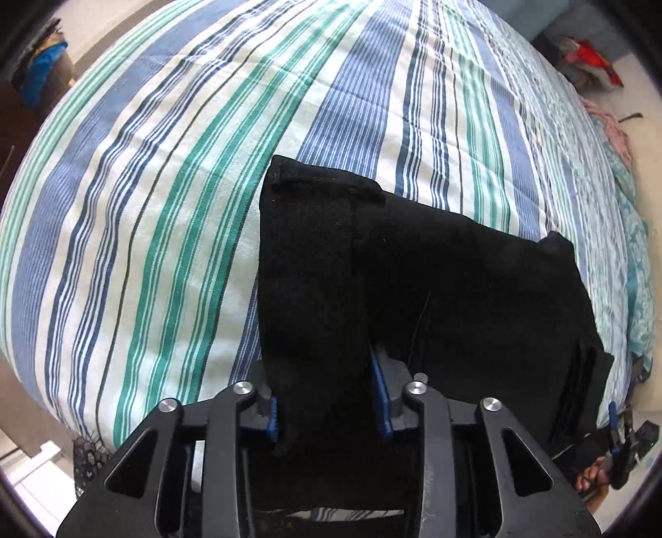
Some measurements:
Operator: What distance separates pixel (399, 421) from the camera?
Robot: 7.0 cm
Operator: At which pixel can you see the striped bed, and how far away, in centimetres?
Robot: (166, 207), 12.1 cm
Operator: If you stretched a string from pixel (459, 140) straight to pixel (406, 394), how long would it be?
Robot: 22.1 cm
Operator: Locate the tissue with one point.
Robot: This image doesn't seem to have a tissue in it.
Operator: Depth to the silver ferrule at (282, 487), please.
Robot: There isn't a silver ferrule in this view.
